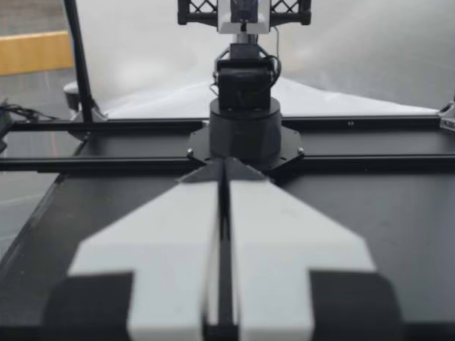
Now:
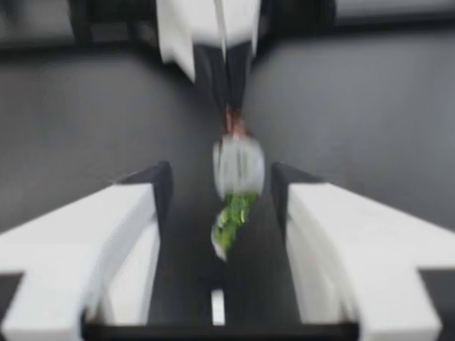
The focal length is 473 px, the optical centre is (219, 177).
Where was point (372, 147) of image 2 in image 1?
[371, 239]
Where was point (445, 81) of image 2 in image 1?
[427, 201]
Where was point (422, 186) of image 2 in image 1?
[409, 265]
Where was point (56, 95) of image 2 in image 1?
[133, 197]
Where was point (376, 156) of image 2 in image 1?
[373, 244]
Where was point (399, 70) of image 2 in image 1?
[391, 194]
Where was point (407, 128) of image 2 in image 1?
[398, 229]
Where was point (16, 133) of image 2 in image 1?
[102, 219]
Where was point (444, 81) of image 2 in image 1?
[426, 202]
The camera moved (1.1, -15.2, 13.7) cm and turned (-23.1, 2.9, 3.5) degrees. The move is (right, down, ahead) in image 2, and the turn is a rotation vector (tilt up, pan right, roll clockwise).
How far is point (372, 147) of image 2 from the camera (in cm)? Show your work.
In image 1: (371, 239)
Lens distortion: small
Without the rotation = (371, 239) rotated by (23.1, -2.9, -3.5) degrees = (347, 36)
Parallax in y = 36 − 147 = -111 px
Pixels from centre = 36 − 177 = -141 px
Depth = (focal length × move down − pixels from centre × move ahead) ÷ parallax = (473 × (-15.2) − (-141) × 13.7) ÷ (-111) = (-7189.6 − (-1931.7)) ÷ (-111) = -5257.9 ÷ (-111) = 47.4 cm
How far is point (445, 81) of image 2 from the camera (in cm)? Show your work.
In image 1: (427, 201)
Lens distortion: small
Without the rotation = (427, 201) rotated by (23.1, -2.9, -3.5) degrees = (407, -8)
Parallax in y = -8 − 81 = -89 px
Pixels from centre = -8 − 177 = -185 px
Depth = (focal length × move down − pixels from centre × move ahead) ÷ parallax = (473 × (-15.2) − (-185) × 13.7) ÷ (-89) = (-7189.6 − (-2534.5)) ÷ (-89) = -4655.1 ÷ (-89) = 52.3 cm
